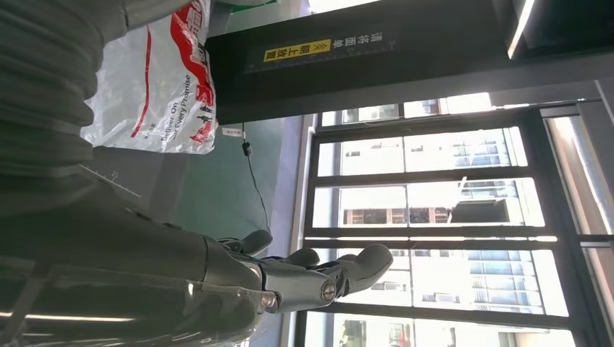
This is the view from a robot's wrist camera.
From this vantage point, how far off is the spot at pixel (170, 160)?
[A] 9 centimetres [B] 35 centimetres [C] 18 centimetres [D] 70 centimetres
B
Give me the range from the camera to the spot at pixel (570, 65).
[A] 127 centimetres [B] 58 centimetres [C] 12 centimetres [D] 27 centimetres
D
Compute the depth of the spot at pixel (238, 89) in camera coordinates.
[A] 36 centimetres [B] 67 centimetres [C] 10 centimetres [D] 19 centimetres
A
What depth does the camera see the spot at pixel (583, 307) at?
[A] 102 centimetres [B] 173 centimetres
B
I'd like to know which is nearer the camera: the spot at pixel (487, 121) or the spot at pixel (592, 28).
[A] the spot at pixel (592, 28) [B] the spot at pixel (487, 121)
A
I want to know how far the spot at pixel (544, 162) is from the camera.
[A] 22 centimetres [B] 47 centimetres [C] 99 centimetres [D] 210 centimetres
D
